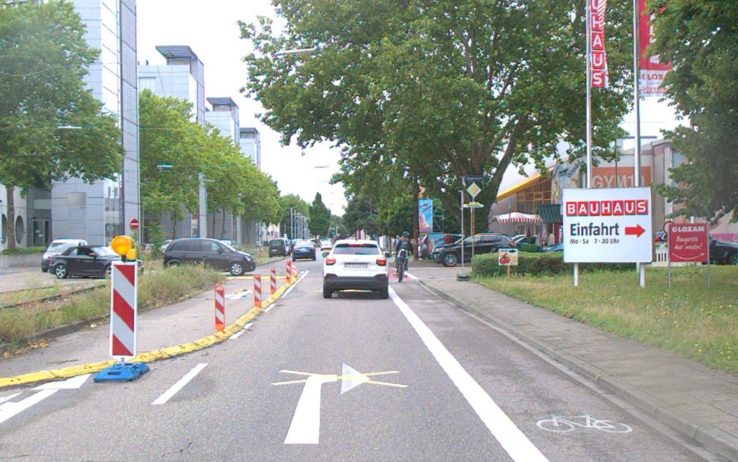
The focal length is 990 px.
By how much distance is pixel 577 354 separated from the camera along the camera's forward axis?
12805 millimetres

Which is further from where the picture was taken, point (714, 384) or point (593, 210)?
point (593, 210)

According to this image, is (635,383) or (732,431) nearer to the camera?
(732,431)

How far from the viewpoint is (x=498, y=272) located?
33.1 metres

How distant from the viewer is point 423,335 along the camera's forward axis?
15.9 m

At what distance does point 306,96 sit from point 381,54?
18.4ft

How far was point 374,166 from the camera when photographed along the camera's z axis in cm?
6001

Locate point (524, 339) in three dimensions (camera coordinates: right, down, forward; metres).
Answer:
(2.43, 1.62, 15.40)

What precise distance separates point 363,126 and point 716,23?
32.2 meters

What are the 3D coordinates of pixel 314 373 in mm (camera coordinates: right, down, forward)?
(-626, 1567, 11374)

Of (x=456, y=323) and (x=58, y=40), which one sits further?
(x=58, y=40)

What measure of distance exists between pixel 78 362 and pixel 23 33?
5538 centimetres

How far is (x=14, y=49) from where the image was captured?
64445 millimetres

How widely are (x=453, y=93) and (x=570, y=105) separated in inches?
267

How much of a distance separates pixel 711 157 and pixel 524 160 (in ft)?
144

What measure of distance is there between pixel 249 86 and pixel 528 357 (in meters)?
45.3

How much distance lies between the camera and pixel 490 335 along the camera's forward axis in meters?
15.9

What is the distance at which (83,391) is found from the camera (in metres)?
10.4

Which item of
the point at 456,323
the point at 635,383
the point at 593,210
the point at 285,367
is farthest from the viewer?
the point at 593,210

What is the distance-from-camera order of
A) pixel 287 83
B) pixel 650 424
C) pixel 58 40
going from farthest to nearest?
pixel 58 40
pixel 287 83
pixel 650 424

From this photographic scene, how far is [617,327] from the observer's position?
1505 cm

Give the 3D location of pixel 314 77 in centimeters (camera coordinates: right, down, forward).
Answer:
(-287, -769, 5195)

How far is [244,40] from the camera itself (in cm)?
5540
